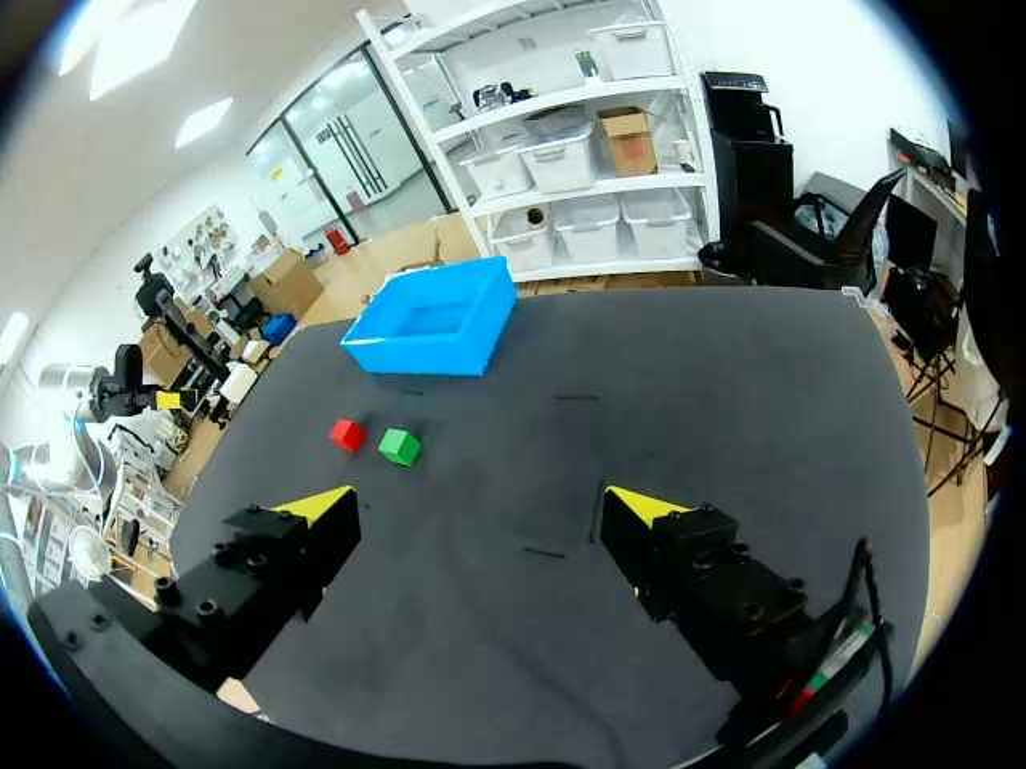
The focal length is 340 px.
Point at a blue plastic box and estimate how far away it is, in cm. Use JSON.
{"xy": [436, 319], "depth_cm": 54.3}
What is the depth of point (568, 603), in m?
0.21
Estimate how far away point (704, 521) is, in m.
0.07
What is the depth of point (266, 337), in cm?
295.2
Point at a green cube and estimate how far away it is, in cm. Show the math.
Pixel: (401, 447)
Opposite edges: (383, 438), (418, 455)
Span in pixels = √((418 − 383)² + (455 − 438)²) = 39 px
Physical span ≈ 4.3 cm
Depth = focal length × physical span ÷ span in pixels = 340 × 4.3 ÷ 39 = 37.5 cm
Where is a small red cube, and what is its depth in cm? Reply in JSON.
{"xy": [347, 433], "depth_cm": 40.1}
